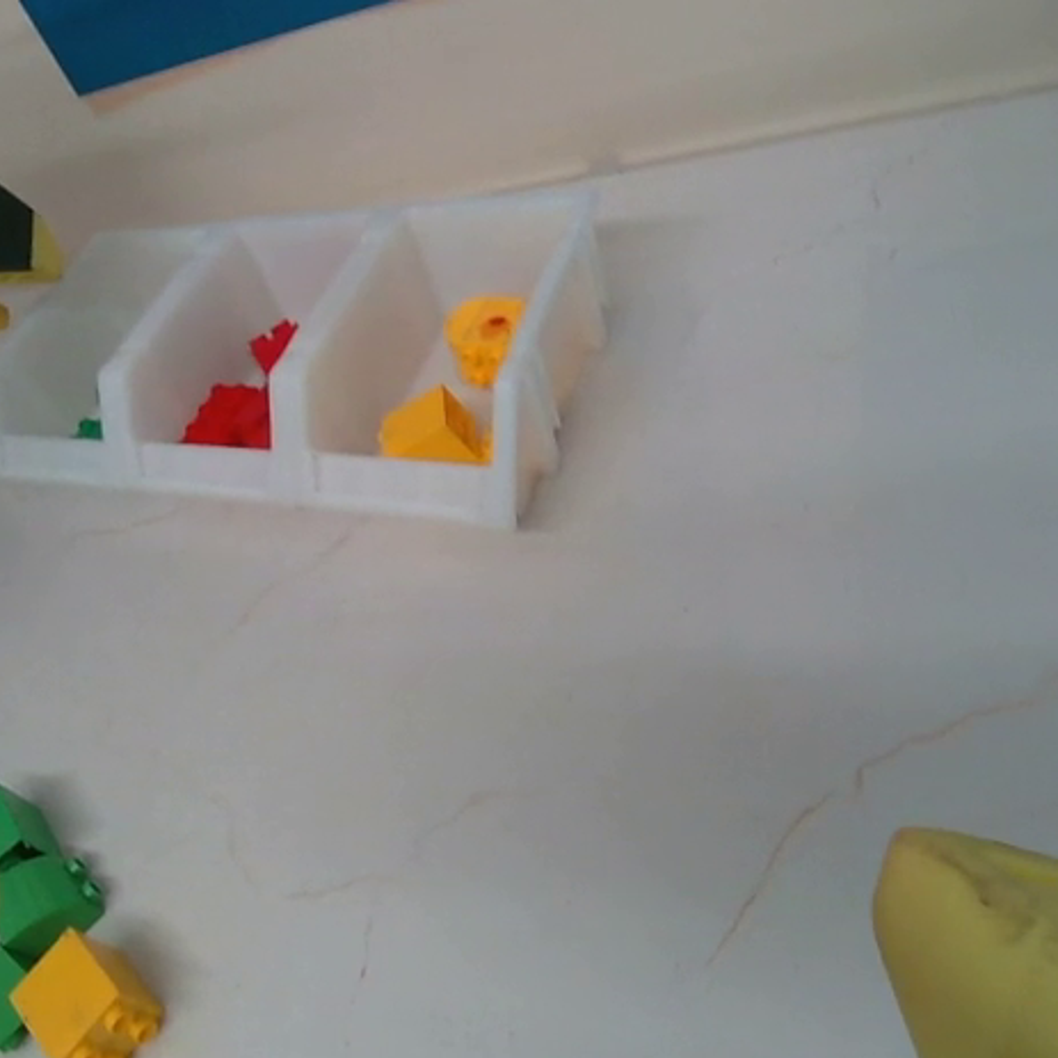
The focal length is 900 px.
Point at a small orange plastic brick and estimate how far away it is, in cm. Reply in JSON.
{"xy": [87, 1006], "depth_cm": 32.0}
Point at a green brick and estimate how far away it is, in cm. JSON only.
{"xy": [51, 896], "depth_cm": 36.3}
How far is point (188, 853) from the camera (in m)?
0.382
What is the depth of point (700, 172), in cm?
56.4
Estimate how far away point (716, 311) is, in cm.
48.1
